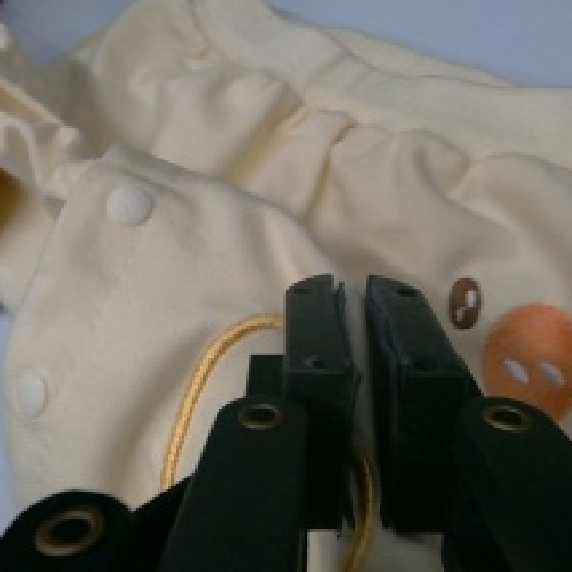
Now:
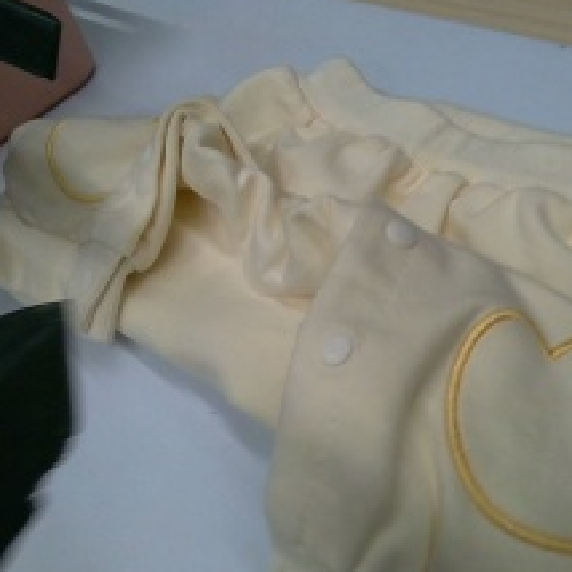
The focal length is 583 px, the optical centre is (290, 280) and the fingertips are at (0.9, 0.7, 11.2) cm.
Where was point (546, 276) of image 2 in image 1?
[414, 234]
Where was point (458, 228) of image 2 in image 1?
[336, 175]
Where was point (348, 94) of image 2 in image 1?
[246, 21]
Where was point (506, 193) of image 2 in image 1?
[389, 137]
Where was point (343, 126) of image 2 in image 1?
[236, 58]
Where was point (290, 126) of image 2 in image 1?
[179, 57]
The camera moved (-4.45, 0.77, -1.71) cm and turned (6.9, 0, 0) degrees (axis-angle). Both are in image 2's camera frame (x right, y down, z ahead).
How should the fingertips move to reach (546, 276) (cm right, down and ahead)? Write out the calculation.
Match in image 1: (414, 234)
Lens distortion: small
Corrected for the turn = (414, 234) rotated by (-6.9, 0, 0) degrees = (414, 304)
Shift in x = 414 - 546 = -132 px
Pixels from centre = 414 - 290 = 124 px
Depth = (focal length × move right - pixels from centre × move ahead) / shift = (583 × (-4.45) - 124 × (-1.71)) / (-132) = (-2594.35 - (-212.04)) / (-132) = -2382.31 / (-132) = 18.0 cm
Right of the camera = (x - centre x) × depth / focal length = (546 - 290) × 18.0 / 583 = 7.9 cm
Down from the camera = (y - centre y) × depth / focal length = (276 - 280) × 18.0 / 583 = -0.1 cm
Offset = (right, down, depth) - fingertips = (7.9, -0.1, 18.0) - (0.9, 0.7, 11.2) = (7.0, -0.8, 6.8) cm
Between the fingers? no
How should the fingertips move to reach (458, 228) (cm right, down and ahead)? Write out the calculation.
Match in image 1: (336, 175)
Lens distortion: small
Corrected for the turn = (336, 175) rotated by (-6.9, 0, 0) degrees = (335, 246)
Shift in x = 335 - 458 = -123 px
Pixels from centre = 335 - 290 = 45 px
Depth = (focal length × move right - pixels from centre × move ahead) / shift = (583 × (-4.45) - 45 × (-1.71)) / (-123) = (-2594.35 - (-76.95)) / (-123) = -2517.4 / (-123) = 20.5 cm
Right of the camera = (x - centre x) × depth / focal length = (458 - 290) × 20.5 / 583 = 5.9 cm
Down from the camera = (y - centre y) × depth / focal length = (228 - 280) × 20.5 / 583 = -1.8 cm
Offset = (right, down, depth) - fingertips = (5.9, -1.8, 20.5) - (0.9, 0.7, 11.2) = (5.0, -2.5, 9.3) cm
Between the fingers? no
